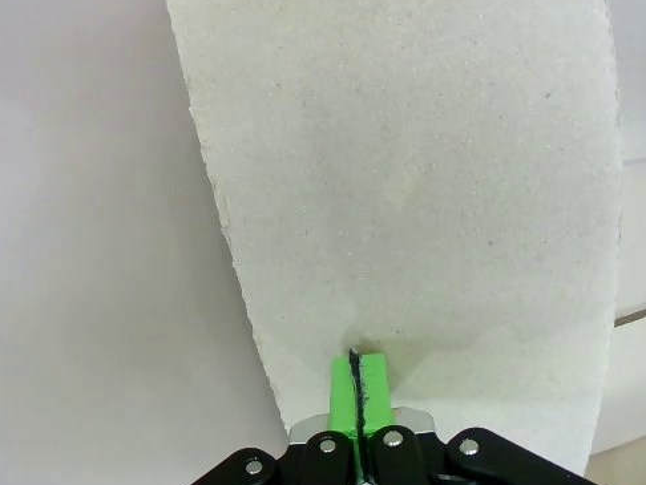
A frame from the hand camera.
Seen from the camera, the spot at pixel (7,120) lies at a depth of 0.210 m.
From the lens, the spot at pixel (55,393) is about 0.277 m away.
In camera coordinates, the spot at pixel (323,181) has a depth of 0.129 m.
